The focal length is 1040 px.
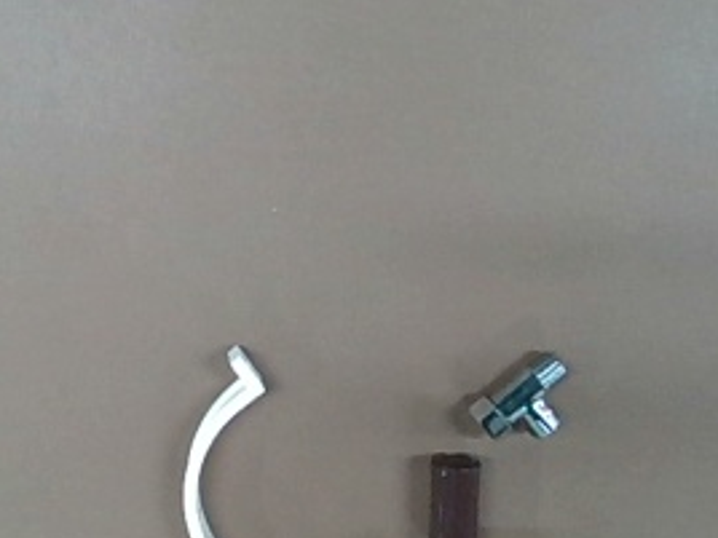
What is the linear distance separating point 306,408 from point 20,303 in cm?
17.9

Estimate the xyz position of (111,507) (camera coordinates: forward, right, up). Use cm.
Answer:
(61.2, -15.0, -14.4)

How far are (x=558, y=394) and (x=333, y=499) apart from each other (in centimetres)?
14.8

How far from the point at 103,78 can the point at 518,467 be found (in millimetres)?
333

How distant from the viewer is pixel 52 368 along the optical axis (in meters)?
0.597

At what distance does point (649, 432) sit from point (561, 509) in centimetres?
7.0

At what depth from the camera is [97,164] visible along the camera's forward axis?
583mm

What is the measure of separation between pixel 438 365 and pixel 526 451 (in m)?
0.076

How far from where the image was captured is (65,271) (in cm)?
59.0

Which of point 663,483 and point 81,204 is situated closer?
point 81,204

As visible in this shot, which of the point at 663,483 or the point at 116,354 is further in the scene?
the point at 663,483

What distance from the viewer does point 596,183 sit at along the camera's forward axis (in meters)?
0.611

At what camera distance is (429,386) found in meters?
0.620

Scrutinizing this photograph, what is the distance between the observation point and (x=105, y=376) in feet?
1.970

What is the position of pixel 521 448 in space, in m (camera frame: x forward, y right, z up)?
(0.630, 0.096, -0.108)

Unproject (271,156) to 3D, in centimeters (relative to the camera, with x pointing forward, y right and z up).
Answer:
(59.2, -5.0, 6.3)

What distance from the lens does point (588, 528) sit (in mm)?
641

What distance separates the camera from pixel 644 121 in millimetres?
609

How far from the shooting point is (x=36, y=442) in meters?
0.603

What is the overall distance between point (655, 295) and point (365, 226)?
17.5 cm
